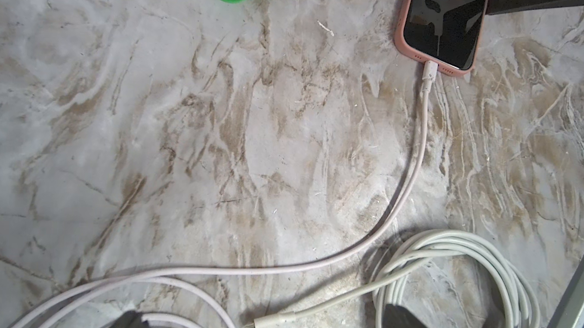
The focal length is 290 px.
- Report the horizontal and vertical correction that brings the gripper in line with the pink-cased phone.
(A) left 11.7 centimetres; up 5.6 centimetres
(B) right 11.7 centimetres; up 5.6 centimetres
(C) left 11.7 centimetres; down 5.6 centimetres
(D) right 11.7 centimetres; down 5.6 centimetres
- B
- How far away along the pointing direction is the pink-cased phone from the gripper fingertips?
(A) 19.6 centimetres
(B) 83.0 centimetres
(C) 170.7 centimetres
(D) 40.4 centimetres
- A
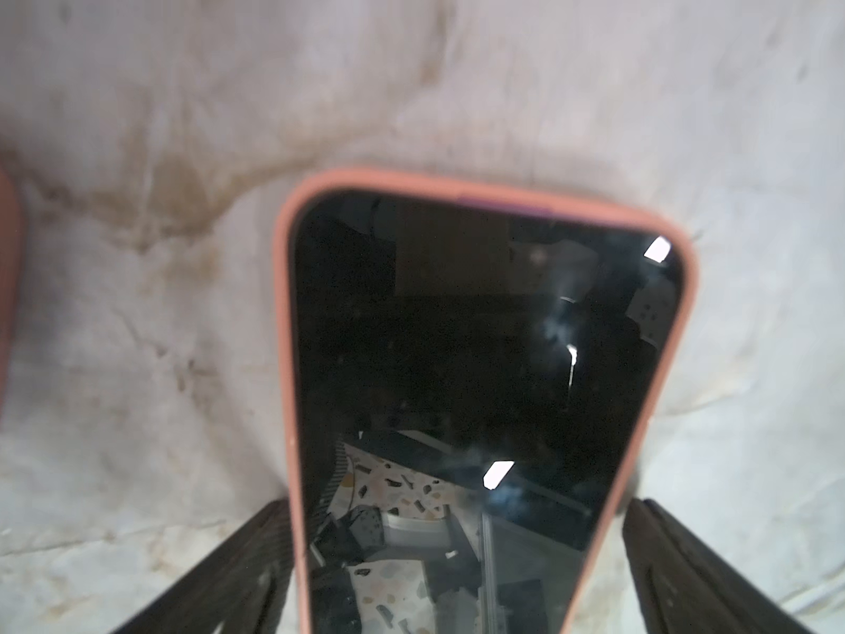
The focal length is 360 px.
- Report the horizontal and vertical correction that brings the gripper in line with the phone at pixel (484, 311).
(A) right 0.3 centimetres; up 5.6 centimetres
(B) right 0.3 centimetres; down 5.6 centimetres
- A
